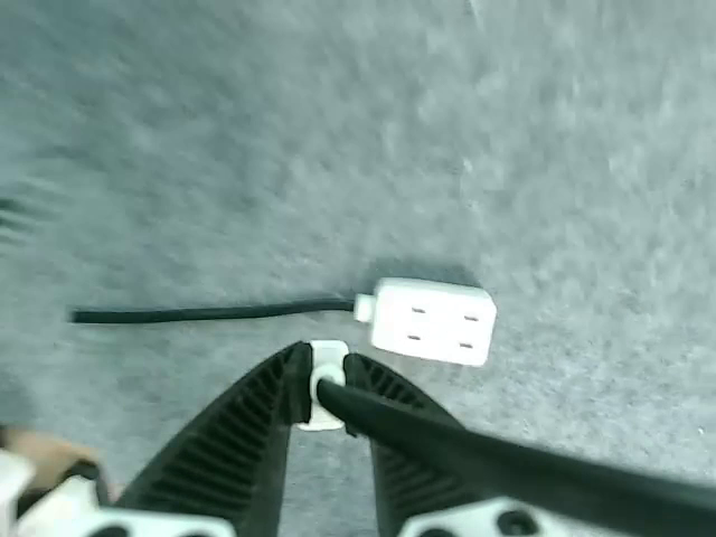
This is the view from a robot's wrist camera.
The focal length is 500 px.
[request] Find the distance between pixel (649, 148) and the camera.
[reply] about 21 centimetres
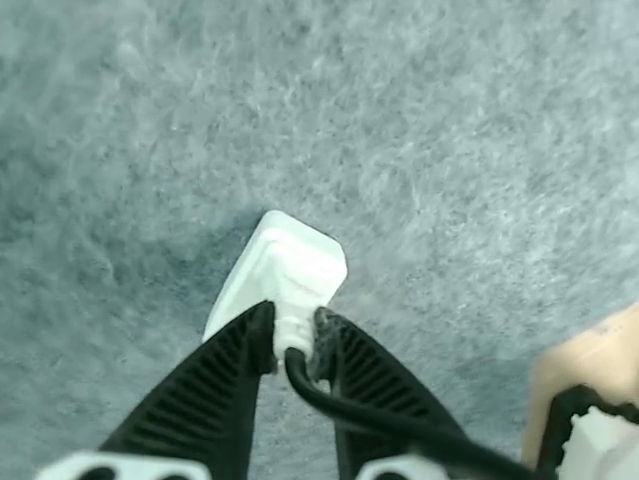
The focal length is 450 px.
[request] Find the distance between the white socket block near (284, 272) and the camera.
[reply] about 11 centimetres
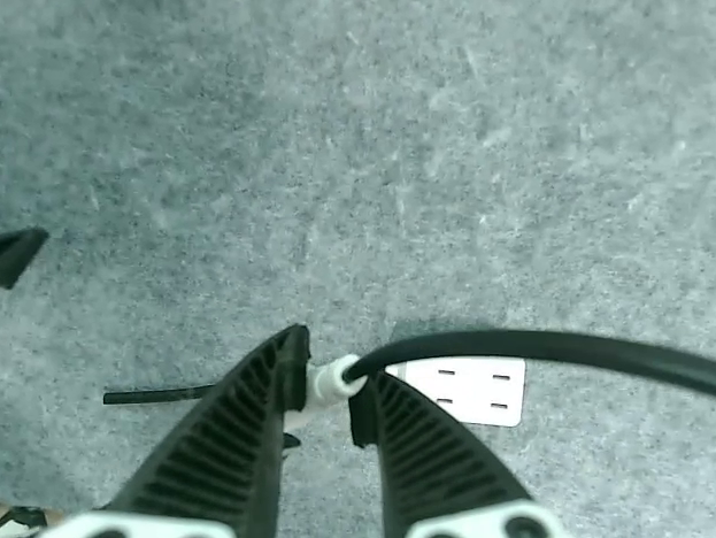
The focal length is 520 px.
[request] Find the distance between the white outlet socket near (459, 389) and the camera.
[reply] about 22 centimetres
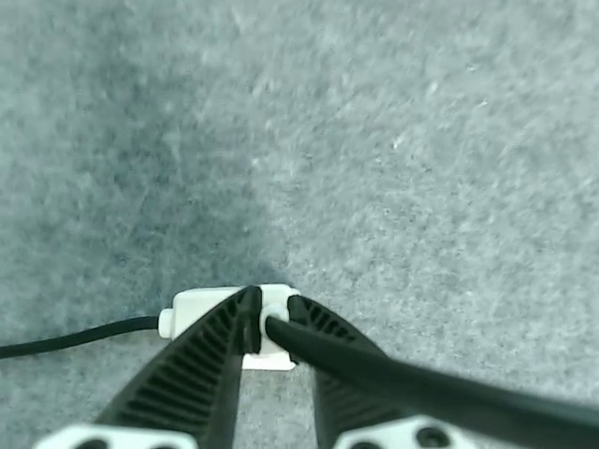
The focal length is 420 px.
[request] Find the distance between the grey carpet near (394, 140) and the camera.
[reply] about 18 centimetres
